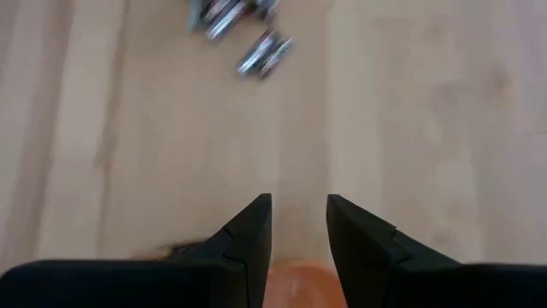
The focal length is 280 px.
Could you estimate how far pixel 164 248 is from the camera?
22.1cm

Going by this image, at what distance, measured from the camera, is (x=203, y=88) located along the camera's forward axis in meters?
0.247

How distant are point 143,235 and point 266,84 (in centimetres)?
16.6

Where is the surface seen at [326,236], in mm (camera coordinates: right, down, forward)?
(44, 68, 234)

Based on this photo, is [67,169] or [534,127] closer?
[67,169]

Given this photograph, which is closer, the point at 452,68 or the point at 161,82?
the point at 161,82

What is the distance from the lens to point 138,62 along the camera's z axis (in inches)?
9.65

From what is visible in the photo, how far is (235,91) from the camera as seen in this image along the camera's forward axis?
0.816 feet

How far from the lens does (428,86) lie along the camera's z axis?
0.877 feet

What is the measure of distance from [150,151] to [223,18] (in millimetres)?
135

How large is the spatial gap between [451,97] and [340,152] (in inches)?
5.03

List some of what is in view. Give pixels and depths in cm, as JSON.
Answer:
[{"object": "silvery batteries", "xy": [257, 54], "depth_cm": 24.8}]

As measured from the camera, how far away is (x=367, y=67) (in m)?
0.265

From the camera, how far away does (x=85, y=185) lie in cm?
22.4

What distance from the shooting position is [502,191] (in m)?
0.256

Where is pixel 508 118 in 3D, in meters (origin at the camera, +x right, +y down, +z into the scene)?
(0.231, -0.037, 0.269)

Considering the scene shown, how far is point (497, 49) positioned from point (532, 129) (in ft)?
0.291
